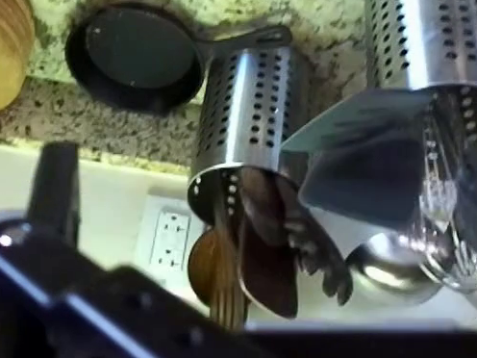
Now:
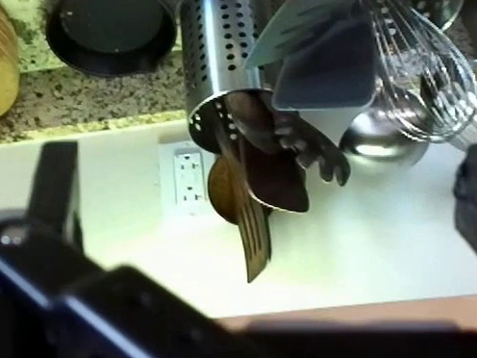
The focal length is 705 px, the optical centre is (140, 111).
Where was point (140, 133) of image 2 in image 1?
[131, 176]
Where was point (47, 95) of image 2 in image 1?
[46, 107]
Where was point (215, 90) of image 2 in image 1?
[228, 159]
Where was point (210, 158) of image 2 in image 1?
[198, 226]
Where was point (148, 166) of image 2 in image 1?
[130, 213]
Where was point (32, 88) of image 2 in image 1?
[32, 94]
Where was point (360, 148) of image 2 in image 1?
[369, 270]
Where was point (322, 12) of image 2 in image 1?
[381, 115]
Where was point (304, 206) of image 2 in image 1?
[291, 312]
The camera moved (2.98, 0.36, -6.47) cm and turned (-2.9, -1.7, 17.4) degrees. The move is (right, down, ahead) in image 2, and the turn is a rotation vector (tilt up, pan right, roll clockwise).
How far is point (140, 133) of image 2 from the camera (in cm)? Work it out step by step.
Match in image 1: (131, 176)
Lens distortion: small
With the camera's turn undone = (131, 176) rotated by (2.9, 1.7, -17.4) degrees = (166, 137)
Shift in x = 166 − 140 = 26 px
Pixels from centre = 166 − 140 = 26 px
Depth = (focal length × move right − pixels from centre × move ahead) ÷ shift = (705 × 2.98 − 26 × (-6.47)) ÷ 26 = (2100.9 − (-168.22)) ÷ 26 = 2269.12 ÷ 26 = 87.3 cm
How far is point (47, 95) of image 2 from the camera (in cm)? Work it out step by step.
Match in image 1: (46, 107)
Lens distortion: small
With the camera's turn undone = (46, 107) rotated by (2.9, 1.7, -17.4) degrees = (65, 97)
Shift in x = 65 − 47 = 18 px
Pixels from centre = 65 − 140 = -75 px
Depth = (focal length × move right − pixels from centre × move ahead) ÷ shift = (705 × 2.98 − (-75) × (-6.47)) ÷ 18 = (2100.9 − 485.25) ÷ 18 = 1615.65 ÷ 18 = 89.8 cm
